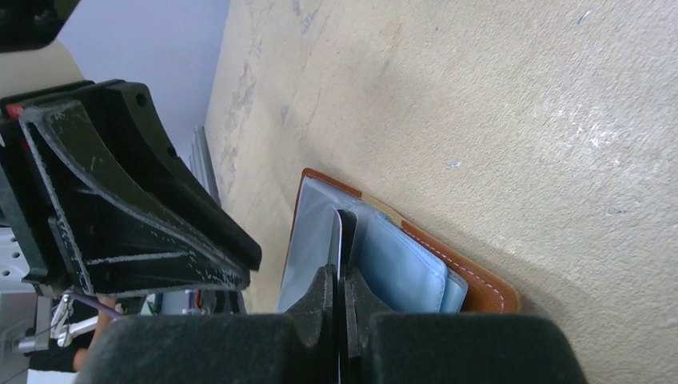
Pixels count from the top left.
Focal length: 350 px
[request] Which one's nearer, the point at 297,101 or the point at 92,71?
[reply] the point at 297,101
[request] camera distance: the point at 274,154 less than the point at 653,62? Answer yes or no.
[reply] No
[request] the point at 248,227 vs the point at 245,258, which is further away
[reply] the point at 248,227
